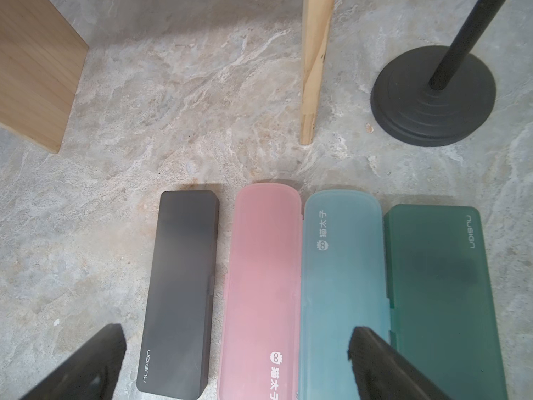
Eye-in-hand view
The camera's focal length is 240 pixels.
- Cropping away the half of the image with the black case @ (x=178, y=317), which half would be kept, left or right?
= right
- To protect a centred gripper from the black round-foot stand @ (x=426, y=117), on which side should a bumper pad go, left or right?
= right
